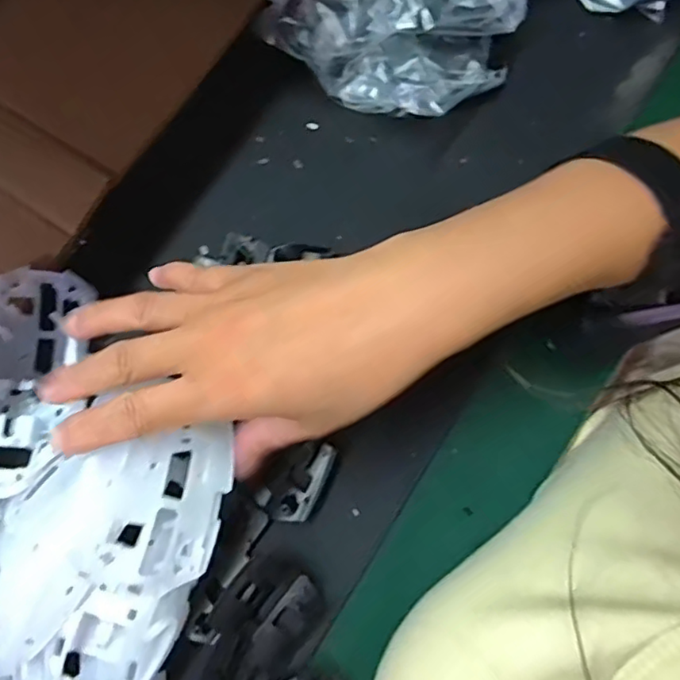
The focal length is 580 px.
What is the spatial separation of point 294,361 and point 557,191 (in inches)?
5.04

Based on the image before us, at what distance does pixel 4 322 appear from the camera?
295 mm

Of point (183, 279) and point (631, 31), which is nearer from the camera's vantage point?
point (183, 279)

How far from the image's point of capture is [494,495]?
0.329 m

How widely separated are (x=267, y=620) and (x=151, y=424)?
0.457ft

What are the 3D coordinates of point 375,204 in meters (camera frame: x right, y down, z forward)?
(0.019, -0.081, 0.341)

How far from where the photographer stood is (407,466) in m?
0.328

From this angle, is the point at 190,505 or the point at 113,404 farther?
the point at 190,505

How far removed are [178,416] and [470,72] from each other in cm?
25.2

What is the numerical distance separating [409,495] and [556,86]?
25.3cm

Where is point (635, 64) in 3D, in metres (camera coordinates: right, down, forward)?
(0.175, -0.168, 0.362)

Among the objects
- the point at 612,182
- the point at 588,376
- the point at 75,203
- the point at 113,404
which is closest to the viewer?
the point at 113,404

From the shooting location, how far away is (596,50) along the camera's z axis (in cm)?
35.9

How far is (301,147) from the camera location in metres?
0.338

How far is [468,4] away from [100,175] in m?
0.228

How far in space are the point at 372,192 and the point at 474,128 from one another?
0.073m

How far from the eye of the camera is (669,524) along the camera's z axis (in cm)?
20.9

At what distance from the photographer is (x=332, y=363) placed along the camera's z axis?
0.732 ft

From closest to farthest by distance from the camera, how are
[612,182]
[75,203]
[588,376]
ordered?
[612,182] < [75,203] < [588,376]

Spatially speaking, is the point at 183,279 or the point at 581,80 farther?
the point at 581,80

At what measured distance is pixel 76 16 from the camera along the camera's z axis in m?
0.376

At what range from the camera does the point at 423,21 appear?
0.314m

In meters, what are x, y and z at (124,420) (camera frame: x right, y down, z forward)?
(-0.085, 0.031, 0.222)
